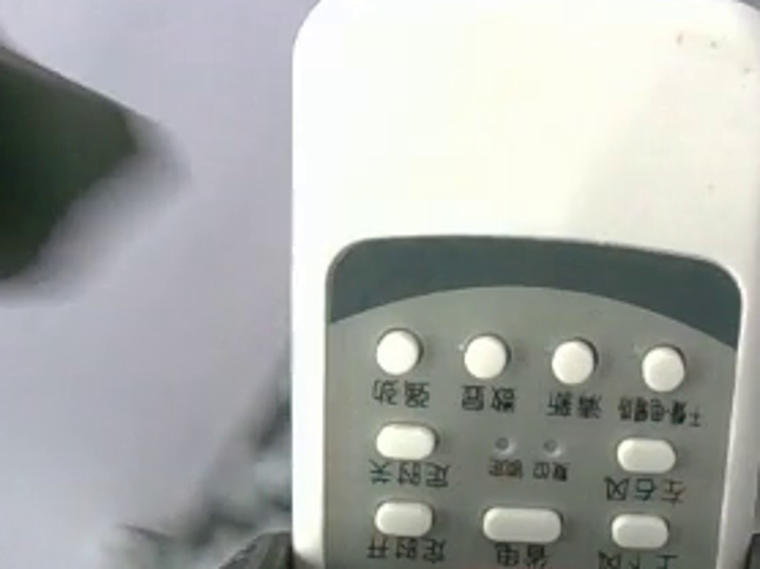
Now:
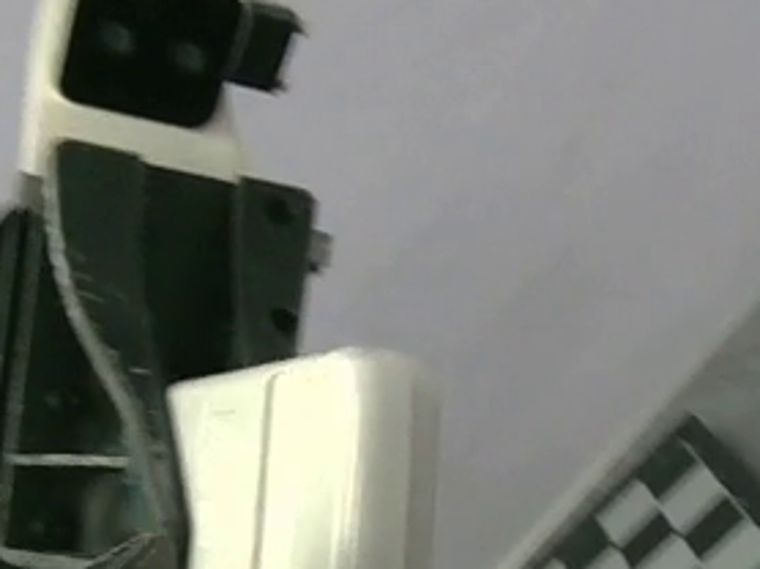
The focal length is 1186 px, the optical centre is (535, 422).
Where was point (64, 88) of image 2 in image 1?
moved
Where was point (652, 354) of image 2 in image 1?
hidden
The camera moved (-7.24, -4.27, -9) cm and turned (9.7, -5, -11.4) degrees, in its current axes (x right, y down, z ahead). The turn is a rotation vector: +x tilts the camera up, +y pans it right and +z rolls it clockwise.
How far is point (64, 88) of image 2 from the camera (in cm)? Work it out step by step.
Match in image 1: it moved, so can't triangulate
Estimated depth ≈ 29.2 cm
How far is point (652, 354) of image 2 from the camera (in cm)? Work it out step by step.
Match in image 1: hidden, so can't triangulate
Estimated depth ≈ 88.6 cm
